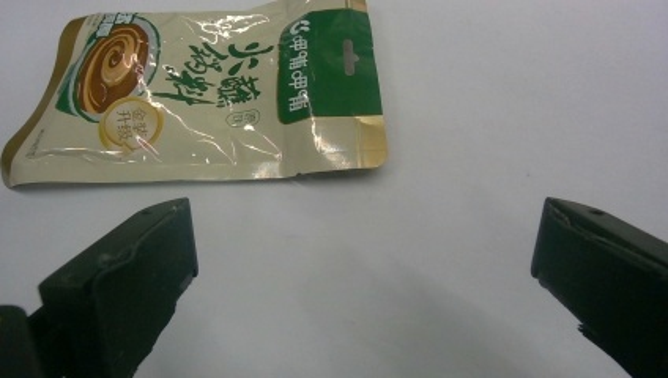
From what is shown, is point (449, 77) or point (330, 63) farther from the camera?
point (449, 77)

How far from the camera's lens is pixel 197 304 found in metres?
0.14

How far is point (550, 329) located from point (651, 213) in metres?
0.08

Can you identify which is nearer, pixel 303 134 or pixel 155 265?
pixel 155 265

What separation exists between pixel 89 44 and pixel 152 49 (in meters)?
0.04

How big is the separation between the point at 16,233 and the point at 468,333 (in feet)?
0.65

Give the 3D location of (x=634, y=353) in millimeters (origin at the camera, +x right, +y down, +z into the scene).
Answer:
(55, 30, 63)

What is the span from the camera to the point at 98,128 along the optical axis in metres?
0.16

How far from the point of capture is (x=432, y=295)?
5.50 inches

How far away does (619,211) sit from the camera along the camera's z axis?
0.16 meters

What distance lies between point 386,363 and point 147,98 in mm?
161

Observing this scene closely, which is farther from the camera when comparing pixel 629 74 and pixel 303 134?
pixel 629 74

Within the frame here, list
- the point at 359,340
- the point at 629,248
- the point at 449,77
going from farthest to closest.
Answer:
the point at 449,77 > the point at 359,340 > the point at 629,248

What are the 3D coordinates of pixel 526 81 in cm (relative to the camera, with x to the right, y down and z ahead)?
(11.2, -6.2, 19.7)

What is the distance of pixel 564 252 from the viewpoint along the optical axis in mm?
76

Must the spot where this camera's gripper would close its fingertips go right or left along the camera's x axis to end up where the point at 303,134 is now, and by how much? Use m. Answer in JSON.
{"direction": "left", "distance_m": 0.022}

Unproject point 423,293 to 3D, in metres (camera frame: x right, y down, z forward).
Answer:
(0.037, 0.043, 0.140)

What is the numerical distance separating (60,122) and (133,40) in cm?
5.5

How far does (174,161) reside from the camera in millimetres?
159

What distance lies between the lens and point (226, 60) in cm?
18.4

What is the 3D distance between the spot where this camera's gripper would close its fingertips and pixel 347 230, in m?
0.04

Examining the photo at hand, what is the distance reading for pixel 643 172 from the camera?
16.9 cm

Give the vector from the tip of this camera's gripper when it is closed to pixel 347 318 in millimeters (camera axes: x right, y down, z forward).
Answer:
(-3, 45, 23)

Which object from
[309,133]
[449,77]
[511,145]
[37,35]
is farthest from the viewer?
[37,35]

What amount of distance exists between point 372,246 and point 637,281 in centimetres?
9.7

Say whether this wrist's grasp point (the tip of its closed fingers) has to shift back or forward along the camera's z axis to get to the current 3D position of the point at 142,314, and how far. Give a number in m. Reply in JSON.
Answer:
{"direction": "back", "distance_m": 0.047}

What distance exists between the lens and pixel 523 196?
0.16 m
